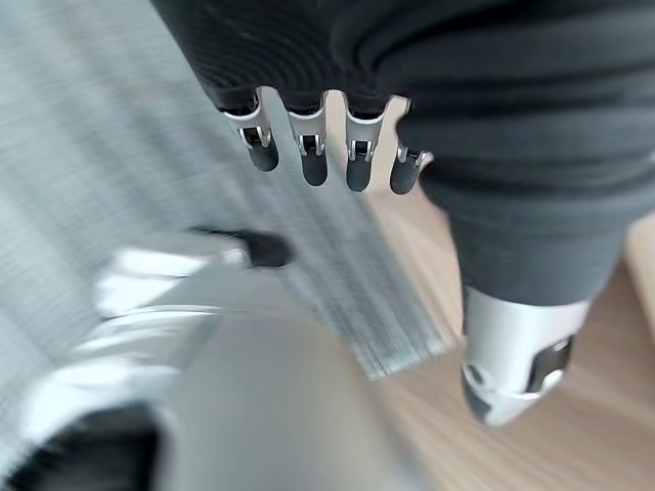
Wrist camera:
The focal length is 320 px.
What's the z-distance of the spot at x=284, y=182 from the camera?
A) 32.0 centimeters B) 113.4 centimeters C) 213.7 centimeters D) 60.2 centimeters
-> D
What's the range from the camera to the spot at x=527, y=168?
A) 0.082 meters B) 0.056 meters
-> B
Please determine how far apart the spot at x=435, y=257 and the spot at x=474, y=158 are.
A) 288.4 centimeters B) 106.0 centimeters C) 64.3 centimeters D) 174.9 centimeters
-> C
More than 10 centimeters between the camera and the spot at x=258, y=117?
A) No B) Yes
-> B
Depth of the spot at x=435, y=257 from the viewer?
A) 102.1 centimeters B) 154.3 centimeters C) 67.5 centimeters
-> C
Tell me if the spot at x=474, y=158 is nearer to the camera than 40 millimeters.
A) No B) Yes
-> A
